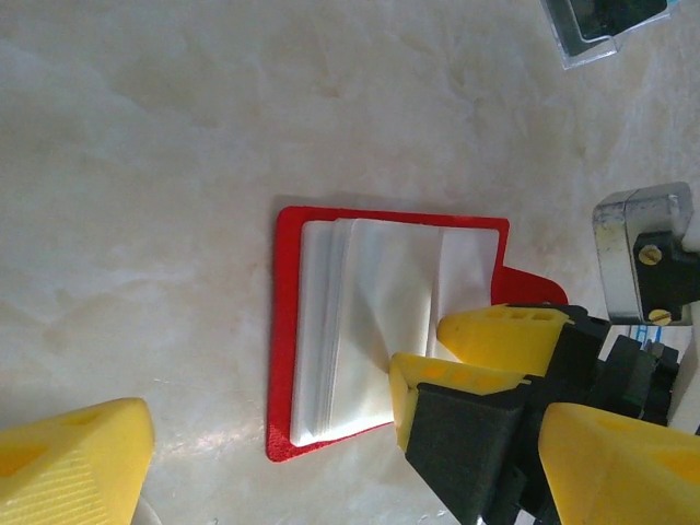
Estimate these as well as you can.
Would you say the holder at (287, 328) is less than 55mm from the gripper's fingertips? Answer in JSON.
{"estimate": false}
